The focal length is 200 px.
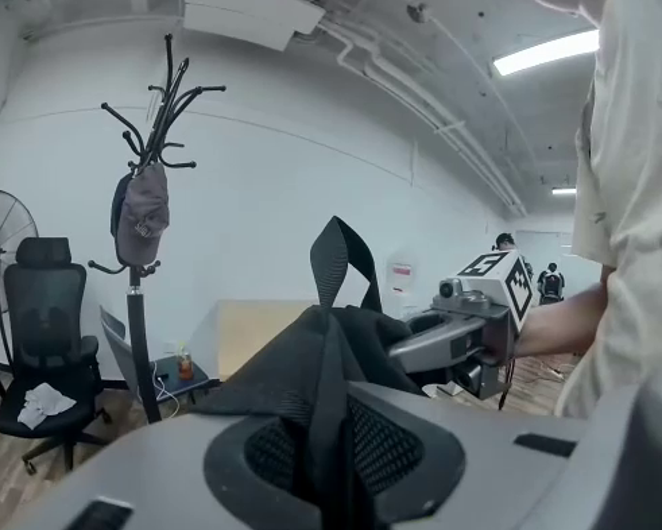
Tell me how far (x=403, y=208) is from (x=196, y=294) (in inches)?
88.61

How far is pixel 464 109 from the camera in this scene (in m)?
2.249

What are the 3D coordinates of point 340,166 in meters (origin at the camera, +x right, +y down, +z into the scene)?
(0.094, -0.934, 1.833)

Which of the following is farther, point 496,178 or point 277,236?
point 496,178

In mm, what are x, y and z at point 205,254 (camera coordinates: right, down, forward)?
(-902, -87, 1320)

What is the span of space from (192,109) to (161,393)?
6.170 feet

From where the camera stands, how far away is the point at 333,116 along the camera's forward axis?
68.71 inches

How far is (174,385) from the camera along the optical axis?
768 millimetres

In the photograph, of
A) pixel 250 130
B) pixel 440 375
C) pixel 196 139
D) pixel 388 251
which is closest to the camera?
pixel 440 375

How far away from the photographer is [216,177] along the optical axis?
1316mm

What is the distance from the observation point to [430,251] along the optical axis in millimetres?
2580

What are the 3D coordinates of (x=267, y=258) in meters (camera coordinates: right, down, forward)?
(-0.500, -0.056, 1.560)

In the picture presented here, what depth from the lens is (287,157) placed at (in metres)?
1.577

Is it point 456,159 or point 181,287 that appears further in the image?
point 456,159

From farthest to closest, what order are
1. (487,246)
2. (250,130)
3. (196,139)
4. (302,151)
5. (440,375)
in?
(487,246) → (302,151) → (250,130) → (196,139) → (440,375)

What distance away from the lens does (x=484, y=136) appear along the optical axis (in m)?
2.704

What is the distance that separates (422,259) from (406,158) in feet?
4.174

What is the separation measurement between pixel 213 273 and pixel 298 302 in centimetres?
69.5

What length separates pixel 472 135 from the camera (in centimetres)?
205.4

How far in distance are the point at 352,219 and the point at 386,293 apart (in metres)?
0.880

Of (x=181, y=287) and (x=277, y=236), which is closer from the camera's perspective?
(x=181, y=287)

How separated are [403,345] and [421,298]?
267.4 cm

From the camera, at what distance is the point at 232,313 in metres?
1.138
